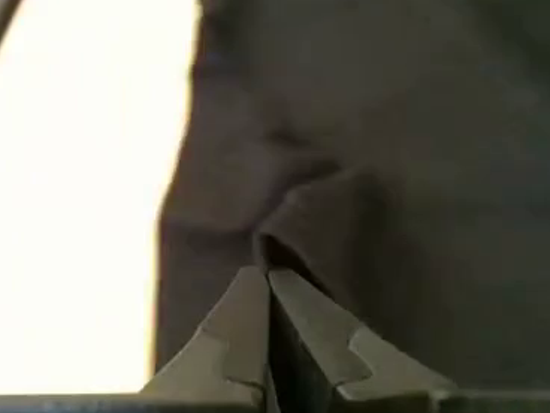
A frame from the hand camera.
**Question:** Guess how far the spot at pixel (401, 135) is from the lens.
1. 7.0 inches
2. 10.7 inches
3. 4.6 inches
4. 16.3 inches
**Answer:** 1. 7.0 inches

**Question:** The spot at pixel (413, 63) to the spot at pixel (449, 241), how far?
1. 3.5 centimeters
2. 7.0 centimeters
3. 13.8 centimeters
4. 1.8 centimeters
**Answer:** 2. 7.0 centimeters

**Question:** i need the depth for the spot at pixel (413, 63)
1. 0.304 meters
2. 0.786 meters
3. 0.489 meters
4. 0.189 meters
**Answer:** 4. 0.189 meters

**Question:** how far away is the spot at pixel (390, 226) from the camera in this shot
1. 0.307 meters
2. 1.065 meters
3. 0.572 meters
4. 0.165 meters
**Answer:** 4. 0.165 meters

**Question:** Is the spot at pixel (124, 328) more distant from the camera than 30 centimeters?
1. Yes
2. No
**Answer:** 2. No

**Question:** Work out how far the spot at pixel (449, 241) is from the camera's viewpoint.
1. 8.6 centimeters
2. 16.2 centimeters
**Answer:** 2. 16.2 centimeters

